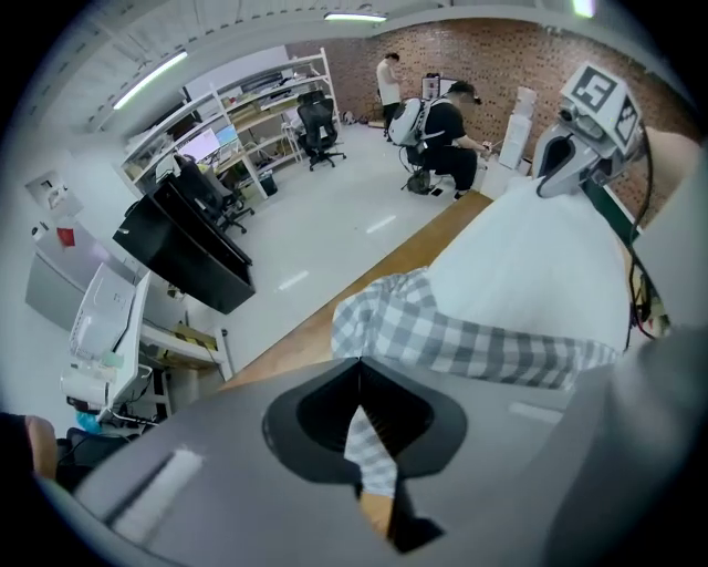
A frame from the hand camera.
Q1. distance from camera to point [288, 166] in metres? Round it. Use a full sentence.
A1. In this image, the depth of point [288, 166] is roughly 2.6 m.

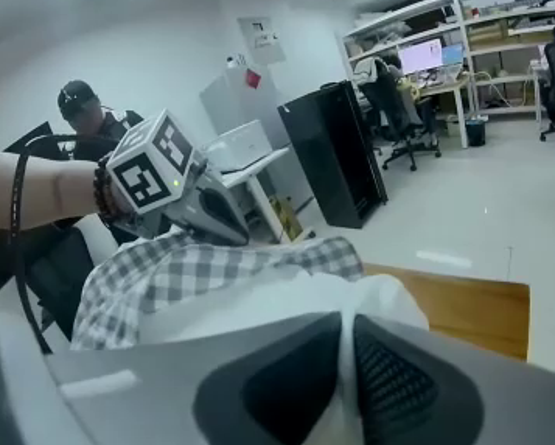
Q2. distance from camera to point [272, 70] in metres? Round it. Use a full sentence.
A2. In this image, the depth of point [272, 70] is roughly 2.4 m.

